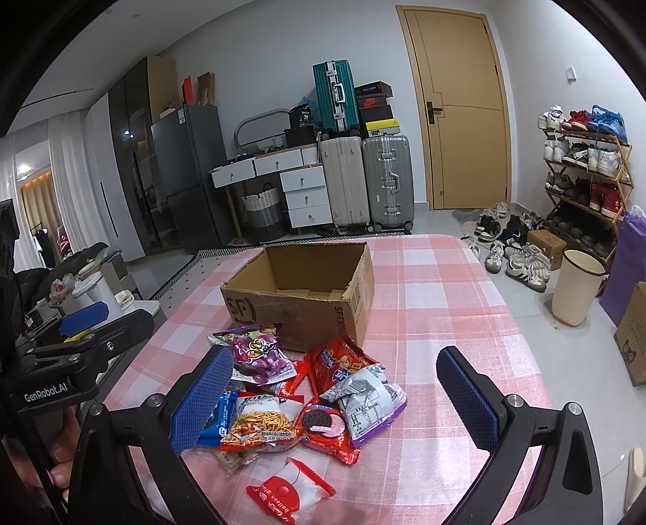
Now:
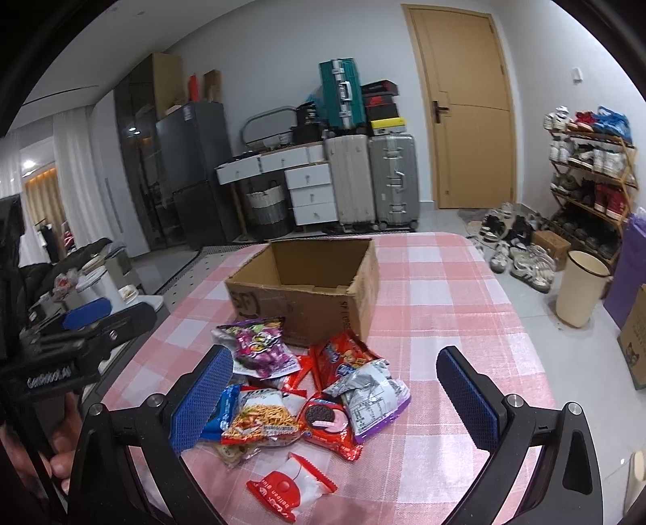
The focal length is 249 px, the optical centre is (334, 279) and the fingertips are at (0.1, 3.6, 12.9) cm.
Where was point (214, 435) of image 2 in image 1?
[213, 442]
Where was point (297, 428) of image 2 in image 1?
[295, 433]
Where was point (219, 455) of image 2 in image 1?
[218, 461]
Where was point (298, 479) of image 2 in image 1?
[297, 483]
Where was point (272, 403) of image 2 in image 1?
[269, 409]
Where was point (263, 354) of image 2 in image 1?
[259, 360]
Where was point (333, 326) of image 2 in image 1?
[329, 331]
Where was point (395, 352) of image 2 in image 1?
[390, 356]
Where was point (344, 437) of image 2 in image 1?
[341, 442]
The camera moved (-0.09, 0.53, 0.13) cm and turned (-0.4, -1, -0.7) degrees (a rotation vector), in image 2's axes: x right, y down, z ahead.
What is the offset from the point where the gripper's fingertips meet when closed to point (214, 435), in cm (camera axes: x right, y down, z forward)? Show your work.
Same point in image 1: (213, 442)
Lens distortion: too large to triangulate
Depth by eye ≈ 20.7 cm
Right of the camera ≈ -12.9 cm
Down from the camera ≈ 17.0 cm
Offset = (right, down, depth) − fingertips = (-12.9, 17.0, 20.7) − (0.1, 3.6, 12.9) = (-13.0, 13.4, 7.8) cm
Would the fingertips close on that exact spot? no
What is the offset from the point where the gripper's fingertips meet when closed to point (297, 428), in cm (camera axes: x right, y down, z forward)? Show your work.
Same point in image 1: (295, 433)
Lens distortion: too large to triangulate
Depth by eye ≈ 20.6 cm
Right of the camera ≈ -3.5 cm
Down from the camera ≈ 14.3 cm
Offset = (right, down, depth) − fingertips = (-3.5, 14.3, 20.6) − (0.1, 3.6, 12.9) = (-3.6, 10.7, 7.7) cm
Would the fingertips close on that exact spot? no
